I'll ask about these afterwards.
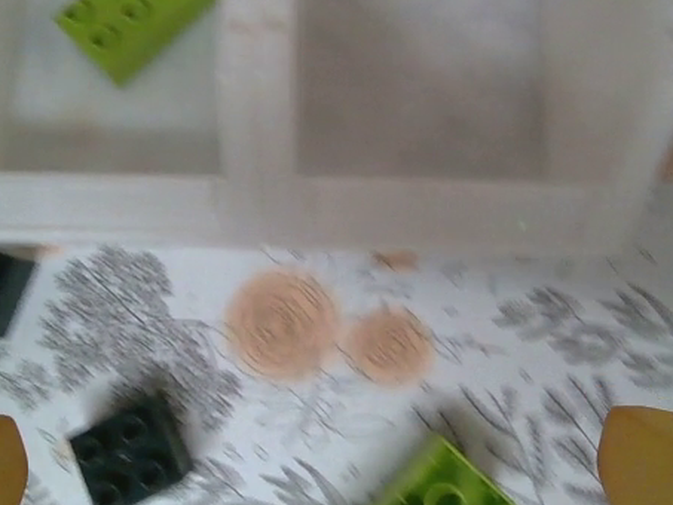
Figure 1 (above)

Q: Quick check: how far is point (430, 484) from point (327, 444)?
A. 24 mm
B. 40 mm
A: B
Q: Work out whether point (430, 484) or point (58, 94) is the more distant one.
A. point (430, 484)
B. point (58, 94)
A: B
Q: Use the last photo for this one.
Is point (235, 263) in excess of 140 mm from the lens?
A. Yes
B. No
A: A
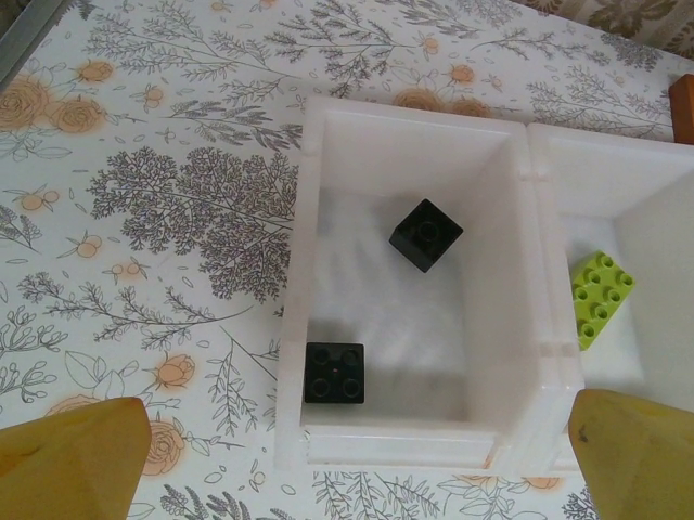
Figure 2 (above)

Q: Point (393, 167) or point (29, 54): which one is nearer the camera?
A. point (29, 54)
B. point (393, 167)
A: B
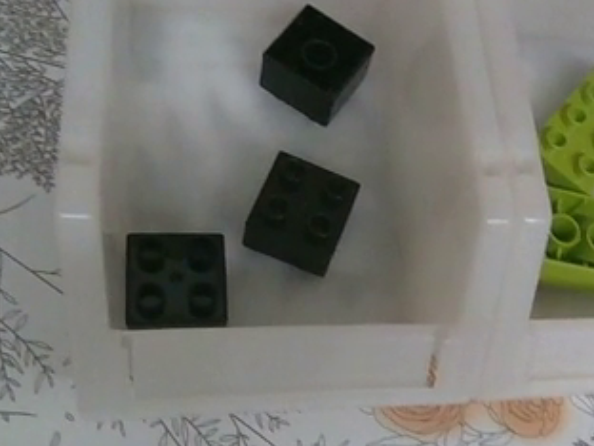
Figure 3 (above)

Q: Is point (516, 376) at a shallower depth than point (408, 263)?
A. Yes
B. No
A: A
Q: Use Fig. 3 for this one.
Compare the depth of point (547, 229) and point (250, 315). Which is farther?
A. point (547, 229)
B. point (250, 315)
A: B
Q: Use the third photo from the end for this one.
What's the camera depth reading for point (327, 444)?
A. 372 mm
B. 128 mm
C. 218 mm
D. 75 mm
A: C
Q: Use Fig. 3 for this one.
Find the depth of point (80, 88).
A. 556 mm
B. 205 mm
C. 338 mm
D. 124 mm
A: B
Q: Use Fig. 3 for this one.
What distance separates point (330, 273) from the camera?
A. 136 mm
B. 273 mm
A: B
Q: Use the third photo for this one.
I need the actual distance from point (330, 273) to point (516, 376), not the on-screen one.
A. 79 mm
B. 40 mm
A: A
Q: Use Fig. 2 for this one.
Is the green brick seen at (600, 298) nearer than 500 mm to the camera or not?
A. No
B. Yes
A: B
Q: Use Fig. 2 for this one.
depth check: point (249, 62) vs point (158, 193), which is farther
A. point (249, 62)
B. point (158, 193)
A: A
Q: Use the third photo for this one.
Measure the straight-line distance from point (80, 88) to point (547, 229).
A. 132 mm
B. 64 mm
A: A
